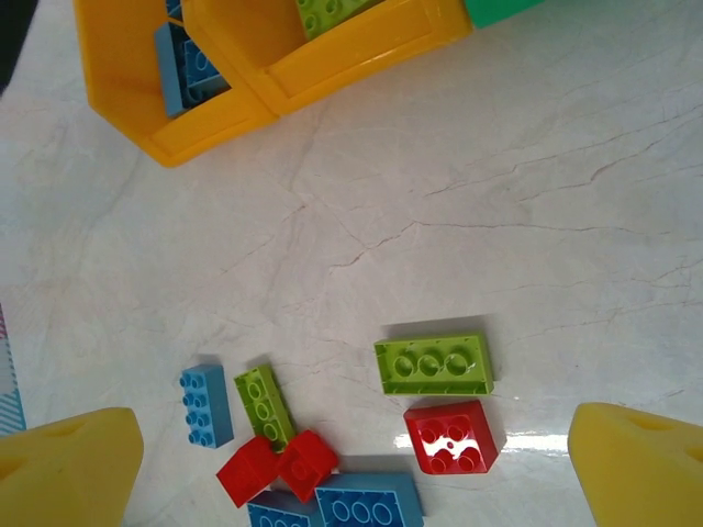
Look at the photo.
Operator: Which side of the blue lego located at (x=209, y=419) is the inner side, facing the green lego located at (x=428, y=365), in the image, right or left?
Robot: right
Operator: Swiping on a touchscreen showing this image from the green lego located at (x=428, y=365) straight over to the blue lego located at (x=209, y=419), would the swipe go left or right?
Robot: left
